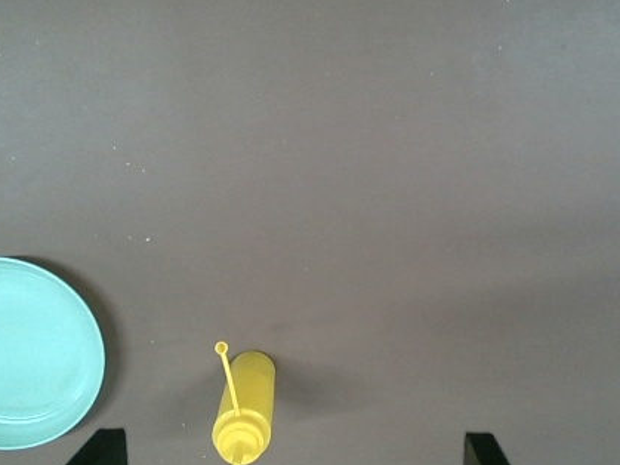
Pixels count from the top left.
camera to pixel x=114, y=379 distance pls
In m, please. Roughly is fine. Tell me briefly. Its depth is about 0.61 m.
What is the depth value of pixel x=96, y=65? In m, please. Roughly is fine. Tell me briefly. About 0.56 m.
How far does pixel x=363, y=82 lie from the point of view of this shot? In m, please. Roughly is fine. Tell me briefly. It's roughly 0.56 m from the lens.
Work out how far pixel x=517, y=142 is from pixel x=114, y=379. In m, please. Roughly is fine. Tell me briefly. They're about 0.48 m apart.
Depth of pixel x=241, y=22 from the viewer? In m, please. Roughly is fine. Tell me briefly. That's 0.55 m.
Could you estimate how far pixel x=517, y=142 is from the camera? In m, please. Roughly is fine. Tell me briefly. Looks like 0.57 m.
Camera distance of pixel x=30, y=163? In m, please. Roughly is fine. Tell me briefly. 0.57 m or so.
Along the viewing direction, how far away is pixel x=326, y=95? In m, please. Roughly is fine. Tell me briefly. Roughly 0.56 m from the viewpoint.
